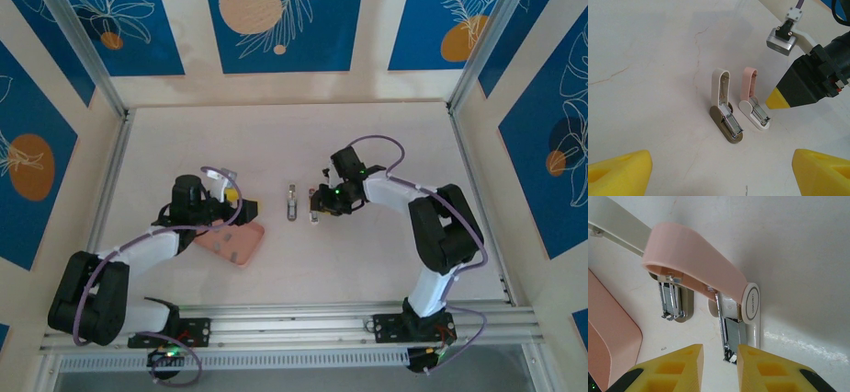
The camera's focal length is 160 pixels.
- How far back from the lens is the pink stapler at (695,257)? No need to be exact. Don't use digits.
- six centimetres
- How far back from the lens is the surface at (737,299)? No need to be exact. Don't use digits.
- nine centimetres
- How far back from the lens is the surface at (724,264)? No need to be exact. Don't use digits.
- seven centimetres
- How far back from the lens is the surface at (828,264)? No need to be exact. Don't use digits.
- eight centimetres
